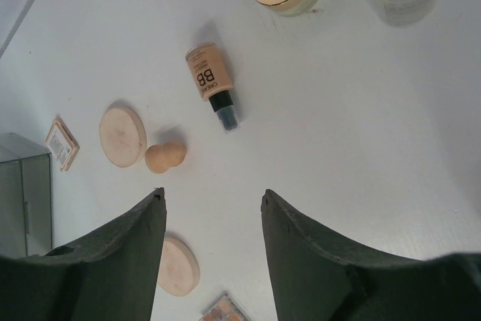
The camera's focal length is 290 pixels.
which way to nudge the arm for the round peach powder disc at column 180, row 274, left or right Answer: left
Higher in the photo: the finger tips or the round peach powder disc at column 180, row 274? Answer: the finger tips
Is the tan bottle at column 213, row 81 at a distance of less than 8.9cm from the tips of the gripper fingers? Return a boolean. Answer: false
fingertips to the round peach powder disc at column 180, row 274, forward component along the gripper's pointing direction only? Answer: approx. 5.2cm
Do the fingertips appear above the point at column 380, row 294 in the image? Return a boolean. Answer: true
